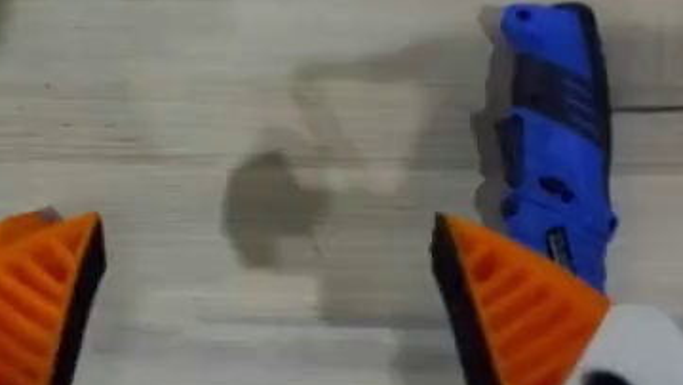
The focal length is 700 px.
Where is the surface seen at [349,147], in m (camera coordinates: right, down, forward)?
(0.004, -0.025, 0.386)

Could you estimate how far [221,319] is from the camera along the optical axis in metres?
0.397

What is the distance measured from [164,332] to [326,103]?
162 mm

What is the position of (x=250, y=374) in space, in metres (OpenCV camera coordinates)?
(-0.053, 0.106, 0.401)

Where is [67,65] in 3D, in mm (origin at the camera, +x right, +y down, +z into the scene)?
(-155, -72, 379)

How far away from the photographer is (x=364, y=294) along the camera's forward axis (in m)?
0.396

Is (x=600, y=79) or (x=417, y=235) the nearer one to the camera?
(x=600, y=79)

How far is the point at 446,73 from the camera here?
0.382m

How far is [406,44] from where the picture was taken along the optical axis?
0.380 metres

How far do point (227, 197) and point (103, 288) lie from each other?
9.2 cm

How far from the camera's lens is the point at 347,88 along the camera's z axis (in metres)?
0.383

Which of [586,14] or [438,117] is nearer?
[586,14]

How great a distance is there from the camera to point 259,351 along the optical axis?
39.9 cm

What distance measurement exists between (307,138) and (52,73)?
14.9 cm

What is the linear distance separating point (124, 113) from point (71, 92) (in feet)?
0.108

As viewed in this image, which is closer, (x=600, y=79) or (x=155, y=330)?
(x=600, y=79)

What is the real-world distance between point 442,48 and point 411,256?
0.375ft

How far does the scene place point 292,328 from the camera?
15.67 inches

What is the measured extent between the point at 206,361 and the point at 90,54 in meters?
0.188

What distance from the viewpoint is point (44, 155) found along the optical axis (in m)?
0.385

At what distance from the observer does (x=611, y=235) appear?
0.363 meters
